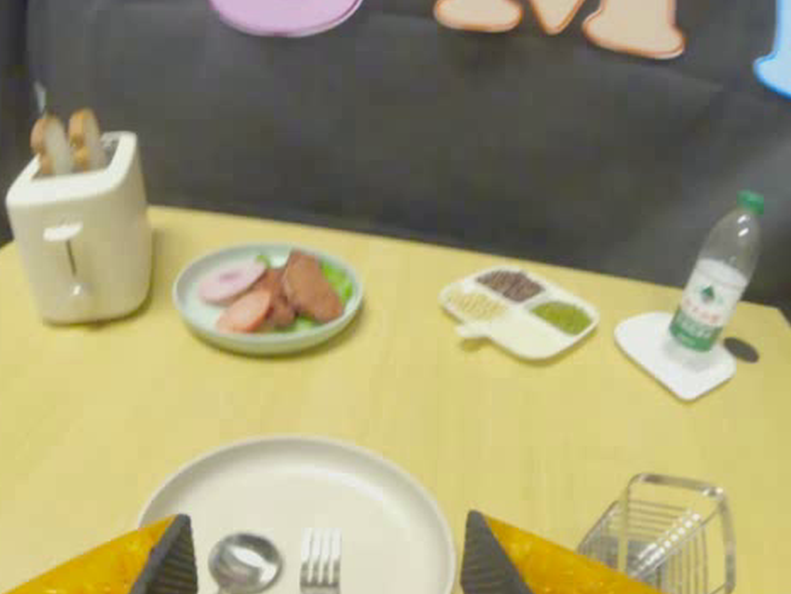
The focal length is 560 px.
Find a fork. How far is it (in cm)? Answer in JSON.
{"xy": [324, 540], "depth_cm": 34.9}
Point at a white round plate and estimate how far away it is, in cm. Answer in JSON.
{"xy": [286, 341], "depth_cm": 53.9}
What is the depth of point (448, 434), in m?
0.460
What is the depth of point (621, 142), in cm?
70.5
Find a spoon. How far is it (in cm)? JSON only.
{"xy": [240, 562], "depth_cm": 32.3}
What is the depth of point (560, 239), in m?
0.819
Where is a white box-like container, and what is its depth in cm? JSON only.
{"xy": [82, 234], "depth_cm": 51.1}
